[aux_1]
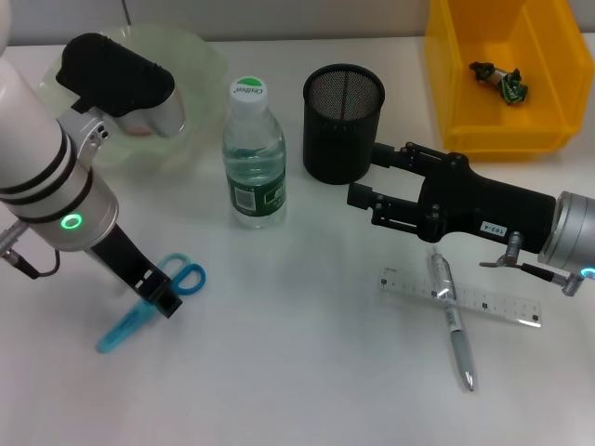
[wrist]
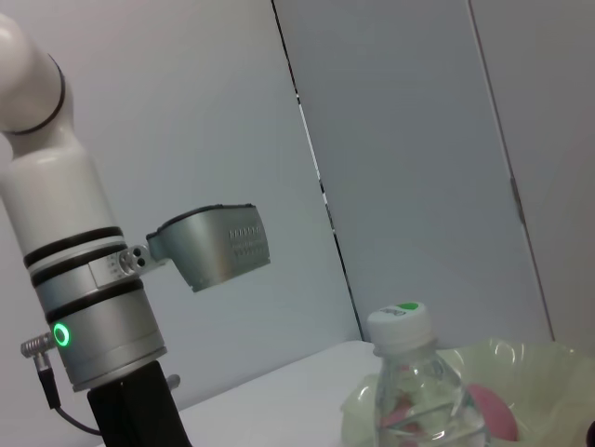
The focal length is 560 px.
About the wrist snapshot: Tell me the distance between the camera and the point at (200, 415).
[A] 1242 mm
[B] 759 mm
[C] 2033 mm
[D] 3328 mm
B
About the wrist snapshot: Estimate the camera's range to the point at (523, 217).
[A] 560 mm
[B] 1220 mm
A
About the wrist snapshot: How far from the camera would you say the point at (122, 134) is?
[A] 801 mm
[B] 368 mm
A
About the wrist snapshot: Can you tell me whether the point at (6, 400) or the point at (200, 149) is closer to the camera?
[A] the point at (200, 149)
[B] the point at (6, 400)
B
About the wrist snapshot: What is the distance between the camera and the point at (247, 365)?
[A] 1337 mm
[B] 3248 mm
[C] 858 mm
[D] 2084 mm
C
